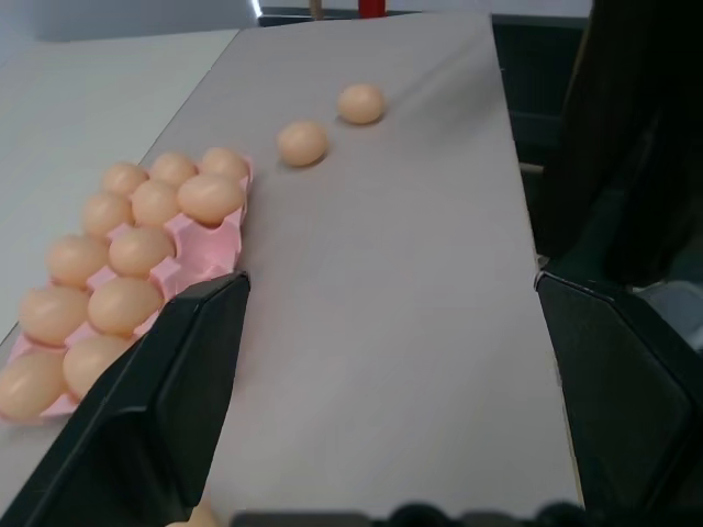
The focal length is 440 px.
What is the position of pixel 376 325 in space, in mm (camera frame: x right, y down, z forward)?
(15, 38, 277)

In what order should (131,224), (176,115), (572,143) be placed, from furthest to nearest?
(572,143)
(176,115)
(131,224)

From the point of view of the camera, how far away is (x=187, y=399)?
0.067m

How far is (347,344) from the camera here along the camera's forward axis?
0.270 metres

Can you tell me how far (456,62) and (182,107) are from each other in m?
0.332

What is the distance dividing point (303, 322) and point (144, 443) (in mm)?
227

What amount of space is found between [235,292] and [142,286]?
0.703 ft

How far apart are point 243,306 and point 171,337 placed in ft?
0.093

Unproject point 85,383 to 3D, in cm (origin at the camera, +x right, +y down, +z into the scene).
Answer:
(-14.5, 6.4, 23.3)

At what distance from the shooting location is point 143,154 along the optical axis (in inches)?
18.10

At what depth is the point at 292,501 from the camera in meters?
0.215

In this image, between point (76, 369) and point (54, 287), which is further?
point (54, 287)

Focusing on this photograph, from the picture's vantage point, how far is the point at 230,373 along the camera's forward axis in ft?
0.286

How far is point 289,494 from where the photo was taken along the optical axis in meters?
0.217

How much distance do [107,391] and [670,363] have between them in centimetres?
8.2

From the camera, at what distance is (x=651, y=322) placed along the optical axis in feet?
0.233

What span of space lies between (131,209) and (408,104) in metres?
0.287

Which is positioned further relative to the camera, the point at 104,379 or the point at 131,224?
the point at 131,224

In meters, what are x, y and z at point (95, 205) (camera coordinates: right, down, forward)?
(-0.198, -0.046, 0.331)

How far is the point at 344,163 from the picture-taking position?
0.397 m

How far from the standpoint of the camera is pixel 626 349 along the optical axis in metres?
0.071

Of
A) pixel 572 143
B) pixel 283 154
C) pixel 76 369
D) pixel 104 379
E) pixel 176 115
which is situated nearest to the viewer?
pixel 104 379

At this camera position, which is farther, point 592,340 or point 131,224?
point 131,224
